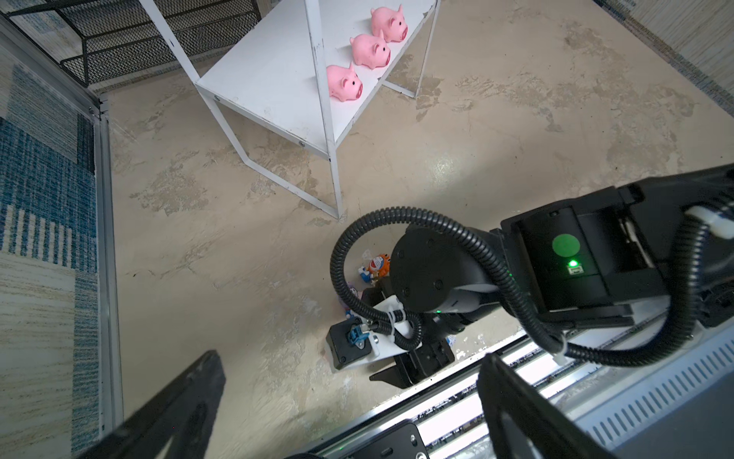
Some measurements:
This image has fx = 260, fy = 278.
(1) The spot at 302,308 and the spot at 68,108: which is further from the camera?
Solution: The spot at 68,108, I'd say.
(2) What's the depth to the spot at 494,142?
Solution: About 18.6 inches from the camera.
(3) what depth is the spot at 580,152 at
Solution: 18.0 inches, roughly.
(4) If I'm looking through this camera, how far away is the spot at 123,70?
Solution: Around 19.9 inches.
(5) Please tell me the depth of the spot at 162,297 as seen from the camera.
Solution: Approximately 15.3 inches.
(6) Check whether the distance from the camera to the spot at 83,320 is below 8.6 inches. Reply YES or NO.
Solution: NO
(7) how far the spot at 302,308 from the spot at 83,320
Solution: approx 14.0 inches
